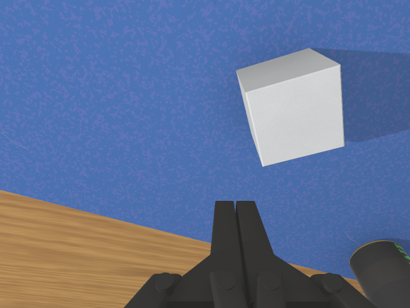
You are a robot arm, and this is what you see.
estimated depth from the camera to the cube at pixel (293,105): 15.0 centimetres
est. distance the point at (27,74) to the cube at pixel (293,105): 17.9 centimetres
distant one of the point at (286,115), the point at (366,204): the point at (366,204)
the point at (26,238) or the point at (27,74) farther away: the point at (26,238)
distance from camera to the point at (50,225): 26.4 centimetres
